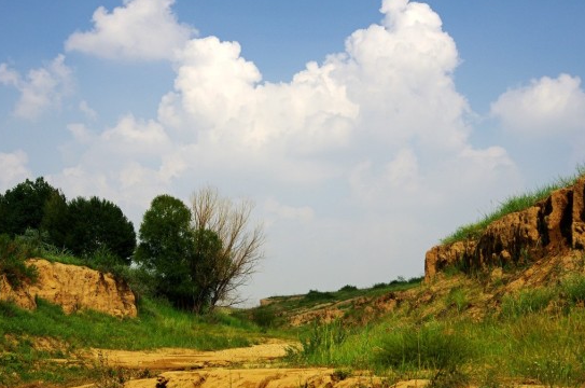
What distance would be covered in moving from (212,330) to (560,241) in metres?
18.0

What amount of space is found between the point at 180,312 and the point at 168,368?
53.7ft

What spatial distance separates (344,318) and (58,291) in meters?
10.6

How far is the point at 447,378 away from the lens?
6642 millimetres

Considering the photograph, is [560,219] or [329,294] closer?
[560,219]

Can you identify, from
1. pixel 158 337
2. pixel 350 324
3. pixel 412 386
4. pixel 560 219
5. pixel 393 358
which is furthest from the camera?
pixel 158 337

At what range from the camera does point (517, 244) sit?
47.6ft

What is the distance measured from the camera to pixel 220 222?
35.5 metres

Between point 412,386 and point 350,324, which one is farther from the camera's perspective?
point 350,324

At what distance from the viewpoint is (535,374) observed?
6646mm

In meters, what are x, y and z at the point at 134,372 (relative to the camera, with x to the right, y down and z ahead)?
(-3.39, 3.82, 13.08)

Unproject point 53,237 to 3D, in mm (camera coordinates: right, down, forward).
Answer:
(-14657, 2675, 37431)

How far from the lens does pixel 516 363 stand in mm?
7212

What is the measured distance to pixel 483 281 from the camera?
14660 mm

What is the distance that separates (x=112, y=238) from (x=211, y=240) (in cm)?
788

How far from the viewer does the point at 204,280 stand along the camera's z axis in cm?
3431

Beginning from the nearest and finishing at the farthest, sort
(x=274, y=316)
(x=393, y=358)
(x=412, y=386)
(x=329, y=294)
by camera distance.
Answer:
(x=412, y=386) → (x=393, y=358) → (x=274, y=316) → (x=329, y=294)

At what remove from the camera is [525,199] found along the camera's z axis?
652 inches

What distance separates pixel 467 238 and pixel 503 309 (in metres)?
6.69

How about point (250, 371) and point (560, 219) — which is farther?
point (560, 219)

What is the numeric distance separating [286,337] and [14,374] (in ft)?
55.0

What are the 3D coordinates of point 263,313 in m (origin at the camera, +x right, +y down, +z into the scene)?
(-1.73, 7.04, 36.27)

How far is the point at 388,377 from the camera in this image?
23.9ft
